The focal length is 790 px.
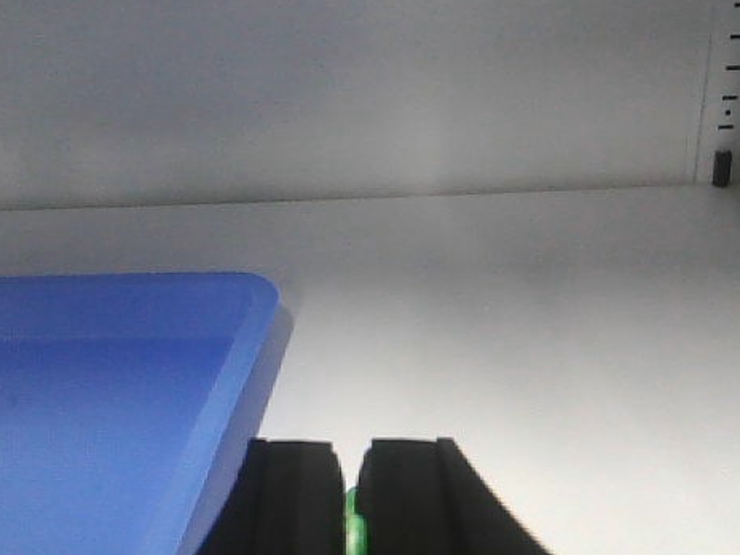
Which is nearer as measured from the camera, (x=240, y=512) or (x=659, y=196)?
(x=240, y=512)

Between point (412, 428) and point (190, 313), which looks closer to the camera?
point (412, 428)

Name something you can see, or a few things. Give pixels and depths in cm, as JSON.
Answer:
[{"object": "green spoon", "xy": [354, 535], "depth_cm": 9.6}]

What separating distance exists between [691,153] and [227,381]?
386mm

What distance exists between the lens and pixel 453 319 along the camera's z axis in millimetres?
435

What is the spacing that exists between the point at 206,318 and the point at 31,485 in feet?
0.42

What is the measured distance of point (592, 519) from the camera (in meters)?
0.30

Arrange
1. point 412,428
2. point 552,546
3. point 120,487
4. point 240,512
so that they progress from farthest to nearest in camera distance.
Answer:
point 412,428 → point 120,487 → point 552,546 → point 240,512

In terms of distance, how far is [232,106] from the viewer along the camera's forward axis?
58.9 centimetres

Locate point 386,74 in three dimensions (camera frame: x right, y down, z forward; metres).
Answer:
(0.012, -0.145, 0.564)

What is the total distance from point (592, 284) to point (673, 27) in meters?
0.19

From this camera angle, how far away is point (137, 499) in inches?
12.61

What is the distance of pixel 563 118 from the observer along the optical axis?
0.56 meters

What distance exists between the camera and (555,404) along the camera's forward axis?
36.4 centimetres

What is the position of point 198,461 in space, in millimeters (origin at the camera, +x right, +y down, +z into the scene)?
(-65, 70, 296)

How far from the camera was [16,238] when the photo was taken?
0.59 meters

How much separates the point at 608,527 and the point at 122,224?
1.417 feet

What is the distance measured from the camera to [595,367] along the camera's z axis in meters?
0.39
